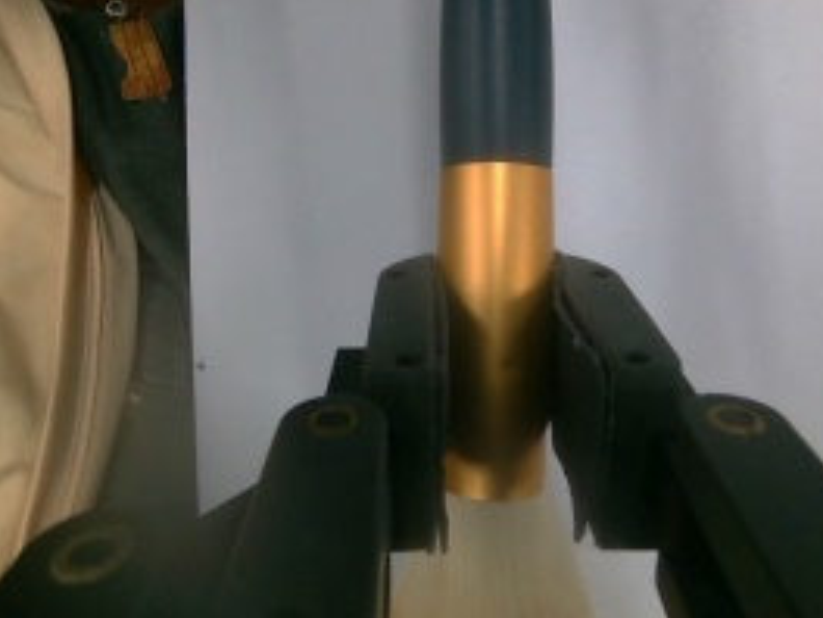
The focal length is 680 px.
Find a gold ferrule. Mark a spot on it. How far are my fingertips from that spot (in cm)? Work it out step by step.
Where the fingertips would meet: pixel (485, 309), depth ≈ 11.2 cm
Gold ferrule: pixel (494, 223), depth ≈ 8.1 cm
Ahead = object depth - fingertip depth = 8.1 - 11.2 = -3.1 cm
Right of the fingertips ≈ -0.1 cm
Down from the fingertips ≈ -1.2 cm
Straight-line distance = sqrt(ahead^2 + right^2 + down^2) = sqrt((-3.1)^2 + (-0.1)^2 + (-1.2)^2) = 3.3 cm
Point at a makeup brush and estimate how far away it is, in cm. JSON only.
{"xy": [494, 591], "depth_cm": 15.3}
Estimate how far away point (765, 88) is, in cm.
15.8
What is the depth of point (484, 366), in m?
0.081
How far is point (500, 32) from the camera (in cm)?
8.2
